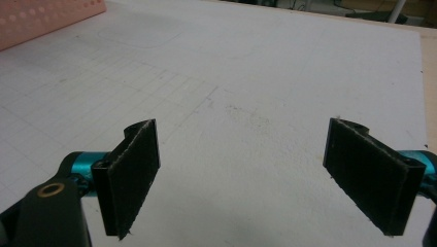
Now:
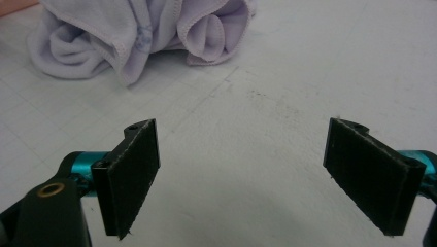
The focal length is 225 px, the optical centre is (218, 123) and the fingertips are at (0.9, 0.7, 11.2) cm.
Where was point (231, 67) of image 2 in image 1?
[212, 87]
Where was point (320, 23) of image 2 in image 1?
[286, 46]
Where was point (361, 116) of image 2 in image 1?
[321, 122]
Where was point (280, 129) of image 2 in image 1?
[254, 135]
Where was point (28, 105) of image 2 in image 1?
[22, 122]
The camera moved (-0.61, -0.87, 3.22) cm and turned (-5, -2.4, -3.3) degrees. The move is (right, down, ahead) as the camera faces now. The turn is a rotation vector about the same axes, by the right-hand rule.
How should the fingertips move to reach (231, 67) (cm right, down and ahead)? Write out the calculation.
In image 1: (212, 87)
Lens distortion: small
With the camera's turn undone = (212, 87) rotated by (5, 2.4, 3.3) degrees = (224, 67)
Parallax in x = 224 - 231 = -7 px, too small to triangulate
Depth ≈ 22.1 cm
Right of the camera = (x - centre x) · depth / focal length = (231 - 218) · 22.1 / 225 = 1.3 cm
Down from the camera = (y - centre y) · depth / focal length = (67 - 123) · 22.1 / 225 = -5.5 cm
Offset = (right, down, depth) - fingertips = (1.3, -5.5, 22.1) - (0.9, 0.7, 11.2) = (0.4, -6.2, 10.9) cm
Between the fingers? no
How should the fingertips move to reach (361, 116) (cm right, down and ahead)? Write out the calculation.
In image 1: (321, 122)
Lens distortion: small
With the camera's turn undone = (321, 122) rotated by (5, 2.4, 3.3) degrees = (333, 108)
Parallax in x = 333 - 361 = -28 px
Pixels from centre = 333 - 218 = 115 px
Depth = (focal length · move right - pixels from centre · move ahead) / parallax = (225 · (-0.61) - 115 · 3.22) / (-28) = (-137.25 - 370.3) / (-28) = -507.55 / (-28) = 18.1 cm
Right of the camera = (x - centre x) · depth / focal length = (361 - 218) · 18.1 / 225 = 11.5 cm
Down from the camera = (y - centre y) · depth / focal length = (116 - 123) · 18.1 / 225 = -0.6 cm
Offset = (right, down, depth) - fingertips = (11.5, -0.6, 18.1) - (0.9, 0.7, 11.2) = (10.6, -1.3, 6.9) cm
Between the fingers? no
